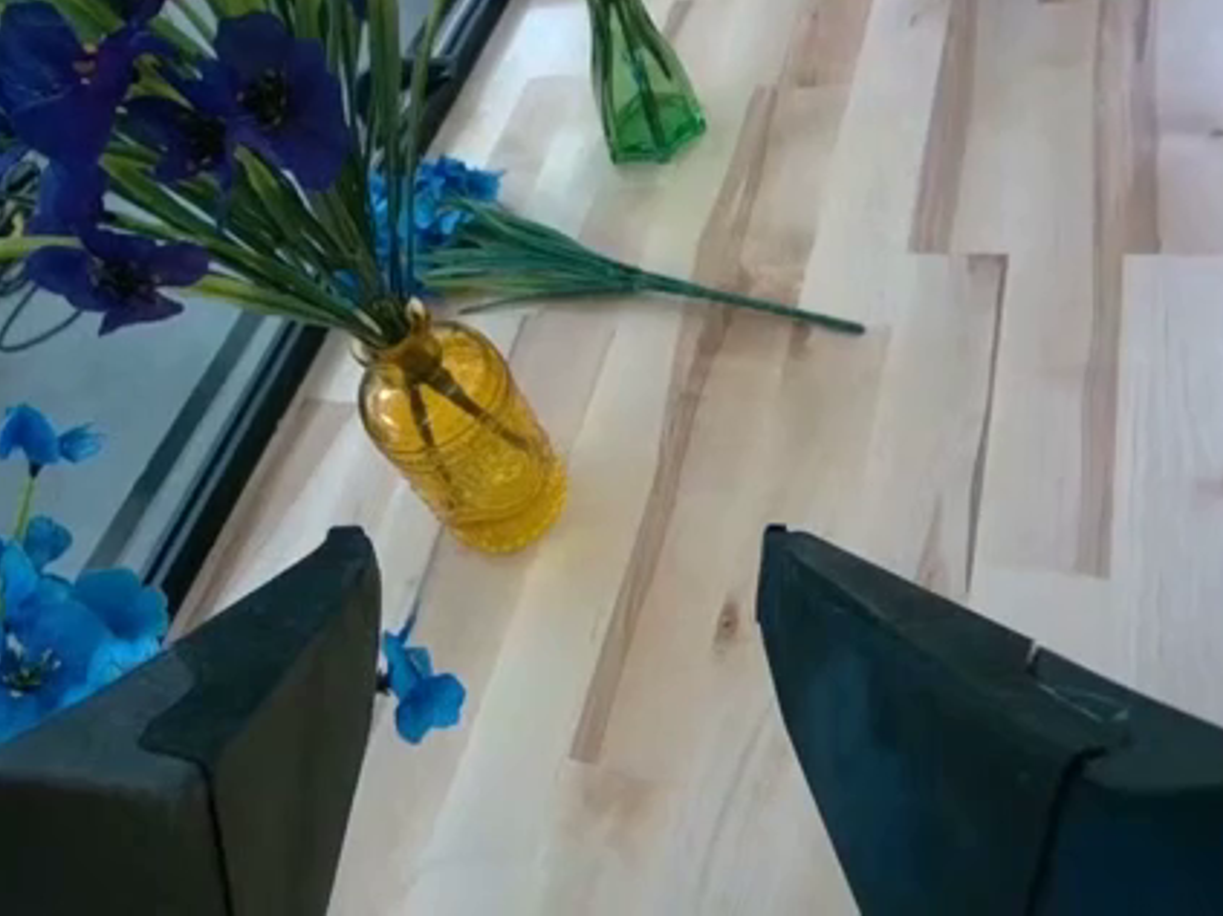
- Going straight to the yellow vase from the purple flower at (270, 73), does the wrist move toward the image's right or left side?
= right
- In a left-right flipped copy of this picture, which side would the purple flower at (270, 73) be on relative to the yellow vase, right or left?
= right
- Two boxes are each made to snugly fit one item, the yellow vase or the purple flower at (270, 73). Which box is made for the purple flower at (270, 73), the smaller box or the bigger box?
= the smaller box
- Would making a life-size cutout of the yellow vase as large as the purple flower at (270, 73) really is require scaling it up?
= no
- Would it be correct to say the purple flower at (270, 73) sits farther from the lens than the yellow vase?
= no
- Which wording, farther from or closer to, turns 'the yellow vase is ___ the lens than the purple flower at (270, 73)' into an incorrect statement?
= closer to
